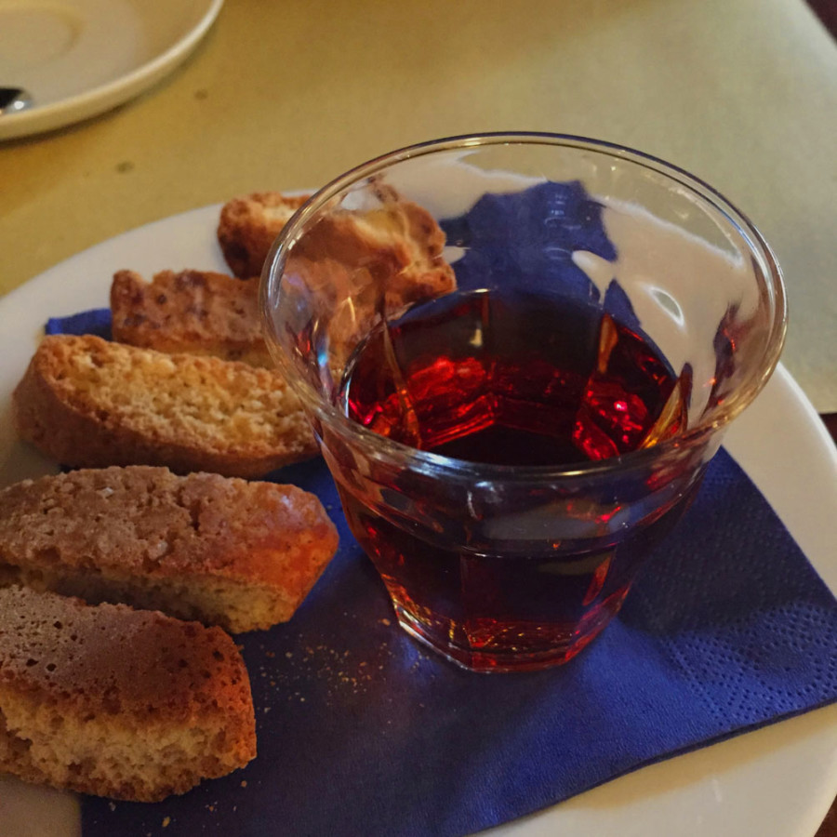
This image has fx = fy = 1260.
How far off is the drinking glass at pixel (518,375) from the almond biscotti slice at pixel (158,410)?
69mm

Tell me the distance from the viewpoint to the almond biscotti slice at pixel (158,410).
239mm

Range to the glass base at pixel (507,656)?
217mm

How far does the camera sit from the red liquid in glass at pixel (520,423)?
220mm

